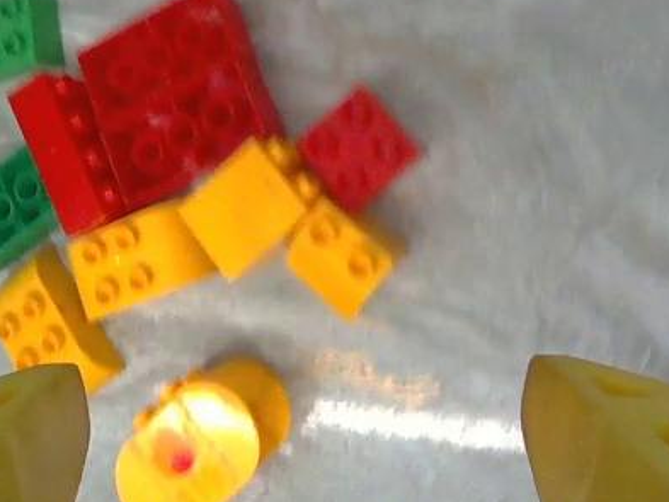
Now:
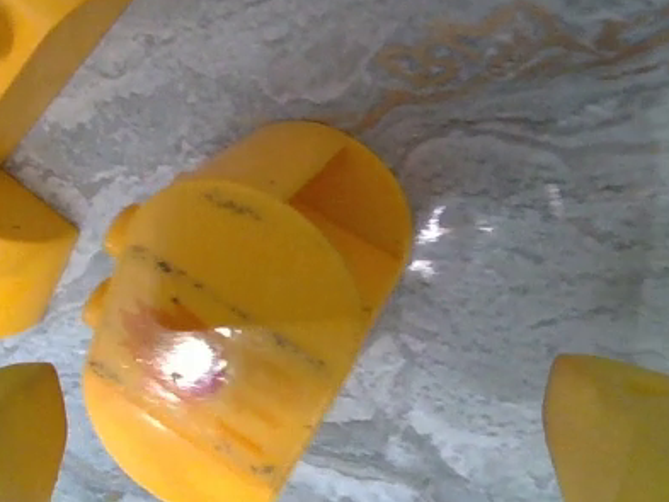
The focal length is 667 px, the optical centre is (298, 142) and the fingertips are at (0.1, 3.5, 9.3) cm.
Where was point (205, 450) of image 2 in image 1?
out of view
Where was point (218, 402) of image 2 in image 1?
[184, 479]
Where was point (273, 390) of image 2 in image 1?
[210, 480]
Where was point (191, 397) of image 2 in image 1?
[173, 473]
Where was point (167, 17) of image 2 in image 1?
[217, 294]
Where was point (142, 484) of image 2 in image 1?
out of view
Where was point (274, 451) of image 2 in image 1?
out of view
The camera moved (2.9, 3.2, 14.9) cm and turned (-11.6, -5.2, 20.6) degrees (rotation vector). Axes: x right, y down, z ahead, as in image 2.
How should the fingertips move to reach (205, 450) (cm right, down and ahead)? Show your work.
Same point in image 1: out of view, so can't triangulate
Depth by eye ≈ 10.1 cm
Right of the camera = (x − centre x) × depth ÷ focal length = (205 − 298) × 10.1 ÷ 667 = -1.4 cm
Down from the camera = (y − centre y) × depth ÷ focal length = (450 − 142) × 10.1 ÷ 667 = 4.7 cm
Offset = (right, down, depth) − fingertips = (-1.4, 4.7, 10.1) − (0.1, 3.5, 9.3) = (-1.5, 1.2, 0.8) cm
Between the fingers? maybe
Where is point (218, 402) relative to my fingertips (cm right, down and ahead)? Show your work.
Same point in image 1: (184, 479)
Lens distortion: small
Without the rotation = (184, 479) rotated by (11.6, 5.2, -20.6) degrees = (343, 331)
Parallax in x = 343 − 218 = 125 px
Pixels from centre = 343 − 298 = 45 px
Depth = (focal length × move right − pixels from centre × move ahead) ÷ parallax = (667 × 2.9 − 45 × 14.9) ÷ 125 = (1934.3 − 670.5) ÷ 125 = 1263.8 ÷ 125 = 10.1 cm
Right of the camera = (x − centre x) × depth ÷ focal length = (218 − 298) × 10.1 ÷ 667 = -1.2 cm
Down from the camera = (y − centre y) × depth ÷ focal length = (402 − 142) × 10.1 ÷ 667 = 3.9 cm
Offset = (right, down, depth) − fingertips = (-1.2, 3.9, 10.1) − (0.1, 3.5, 9.3) = (-1.3, 0.4, 0.8) cm
Between the fingers? maybe
